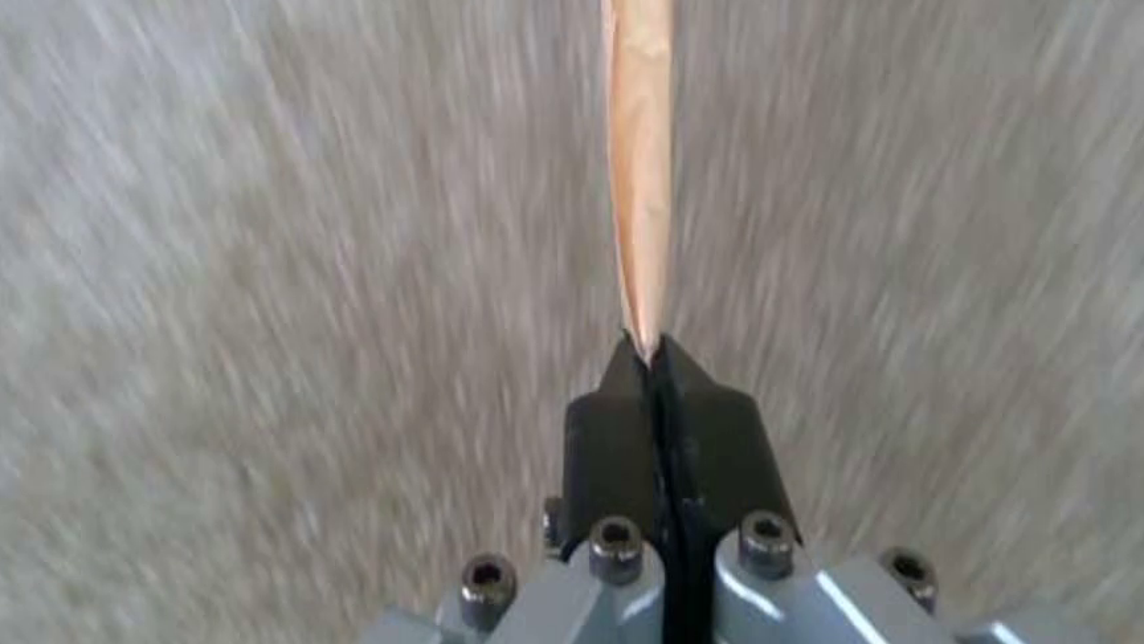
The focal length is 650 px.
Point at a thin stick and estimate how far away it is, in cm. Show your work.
Pixel: (638, 104)
Edges: (607, 133), (672, 130)
Apparent size = sqrt((672 - 607)**2 + (133 - 130)**2) = 65 px
Real size ~ 1.5 cm
Distance from the camera = focal length * real size / apparent size = 650 * 1.5 / 65 = 15.0 cm
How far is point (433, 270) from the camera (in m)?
0.156
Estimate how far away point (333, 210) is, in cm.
15.9
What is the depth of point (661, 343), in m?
0.137
